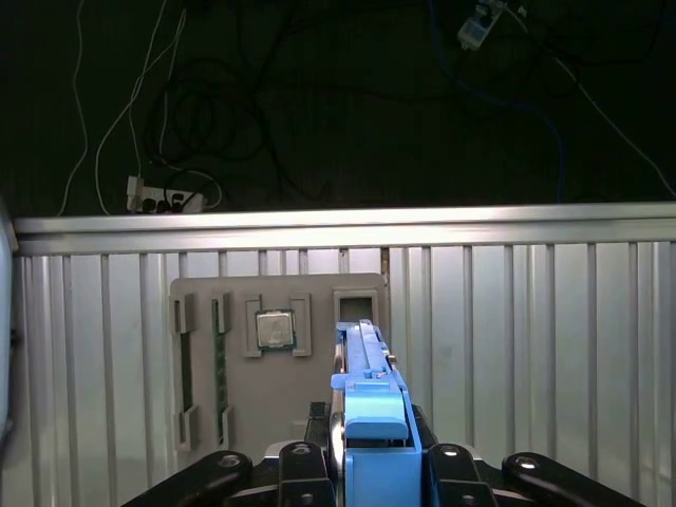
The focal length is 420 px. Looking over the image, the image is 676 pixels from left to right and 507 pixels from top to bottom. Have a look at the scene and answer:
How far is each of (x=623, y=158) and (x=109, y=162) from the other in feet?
5.090

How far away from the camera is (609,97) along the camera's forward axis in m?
1.228

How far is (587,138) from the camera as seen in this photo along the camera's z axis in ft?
4.046

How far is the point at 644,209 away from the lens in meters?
0.397

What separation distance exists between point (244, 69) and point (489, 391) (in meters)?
1.174

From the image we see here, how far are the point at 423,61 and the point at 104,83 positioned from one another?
968mm

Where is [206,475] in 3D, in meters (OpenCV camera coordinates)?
(-0.031, 0.052, 0.098)

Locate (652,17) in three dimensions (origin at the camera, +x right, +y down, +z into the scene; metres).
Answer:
(0.923, -0.710, 1.217)

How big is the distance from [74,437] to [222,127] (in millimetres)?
1017

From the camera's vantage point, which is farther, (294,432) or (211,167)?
(211,167)

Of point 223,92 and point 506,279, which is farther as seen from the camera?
point 223,92

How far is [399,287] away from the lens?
0.409 metres

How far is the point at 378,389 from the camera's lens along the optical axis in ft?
0.430

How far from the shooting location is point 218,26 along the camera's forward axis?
49.05 inches

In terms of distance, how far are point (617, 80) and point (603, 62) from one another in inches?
2.64

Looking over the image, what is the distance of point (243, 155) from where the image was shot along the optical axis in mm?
1252

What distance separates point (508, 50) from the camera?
1.227 meters

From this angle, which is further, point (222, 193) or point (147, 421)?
point (222, 193)

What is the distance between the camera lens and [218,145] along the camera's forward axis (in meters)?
1.253

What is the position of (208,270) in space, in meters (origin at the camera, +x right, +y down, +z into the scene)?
(-0.128, 0.012, 0.412)

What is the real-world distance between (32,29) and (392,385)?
1.655 metres
